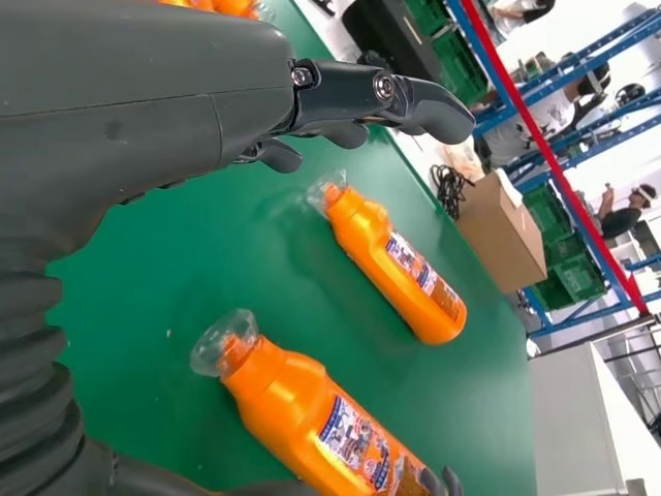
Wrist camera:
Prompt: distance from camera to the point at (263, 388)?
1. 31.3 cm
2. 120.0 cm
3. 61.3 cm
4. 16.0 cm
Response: 1

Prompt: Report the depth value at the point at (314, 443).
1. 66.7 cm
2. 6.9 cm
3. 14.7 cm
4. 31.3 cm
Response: 4

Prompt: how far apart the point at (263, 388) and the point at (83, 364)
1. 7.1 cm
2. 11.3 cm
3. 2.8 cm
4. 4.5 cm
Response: 2

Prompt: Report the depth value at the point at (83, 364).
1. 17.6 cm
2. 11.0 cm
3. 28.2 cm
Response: 3

